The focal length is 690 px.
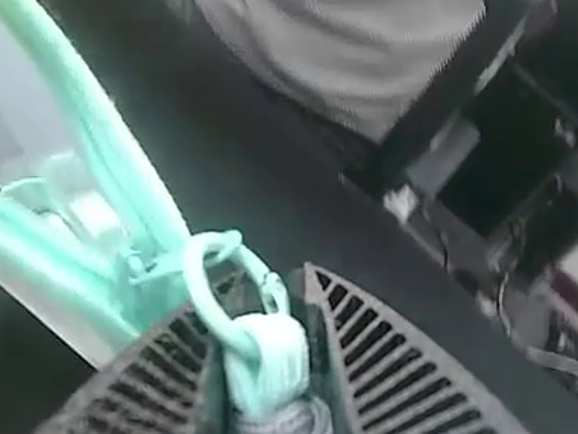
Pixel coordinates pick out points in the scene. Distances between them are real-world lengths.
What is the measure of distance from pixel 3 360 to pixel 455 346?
0.952 feet

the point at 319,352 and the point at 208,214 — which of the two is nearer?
the point at 319,352

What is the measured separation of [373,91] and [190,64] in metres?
0.284

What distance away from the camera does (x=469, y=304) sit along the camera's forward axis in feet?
1.692

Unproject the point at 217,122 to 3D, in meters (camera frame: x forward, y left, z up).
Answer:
(0.525, 0.054, 0.072)

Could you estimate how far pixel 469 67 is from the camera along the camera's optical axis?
0.636m

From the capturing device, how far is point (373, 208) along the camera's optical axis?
1.771 ft

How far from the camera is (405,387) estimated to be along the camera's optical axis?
0.098 meters

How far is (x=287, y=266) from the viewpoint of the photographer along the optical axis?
459 mm

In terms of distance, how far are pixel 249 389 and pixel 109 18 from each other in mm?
493

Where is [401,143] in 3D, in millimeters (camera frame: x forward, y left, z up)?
(755, -125, 82)

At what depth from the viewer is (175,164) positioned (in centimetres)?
47.5

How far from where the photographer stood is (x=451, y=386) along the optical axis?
9.8cm

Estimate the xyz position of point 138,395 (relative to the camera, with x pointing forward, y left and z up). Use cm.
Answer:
(10.0, 2.1, -2.5)

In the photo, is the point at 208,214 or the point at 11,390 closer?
the point at 11,390

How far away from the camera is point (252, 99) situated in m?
0.564

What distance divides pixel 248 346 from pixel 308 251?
1.187 ft

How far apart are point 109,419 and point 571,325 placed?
1896 millimetres

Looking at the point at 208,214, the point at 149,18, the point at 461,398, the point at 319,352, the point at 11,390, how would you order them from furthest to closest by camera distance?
the point at 149,18 > the point at 208,214 > the point at 11,390 > the point at 319,352 > the point at 461,398

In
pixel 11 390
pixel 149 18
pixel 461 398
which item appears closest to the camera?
pixel 461 398

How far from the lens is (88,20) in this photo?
0.538 metres

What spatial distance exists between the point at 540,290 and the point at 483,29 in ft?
4.627

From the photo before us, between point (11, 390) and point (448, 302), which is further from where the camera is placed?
point (448, 302)
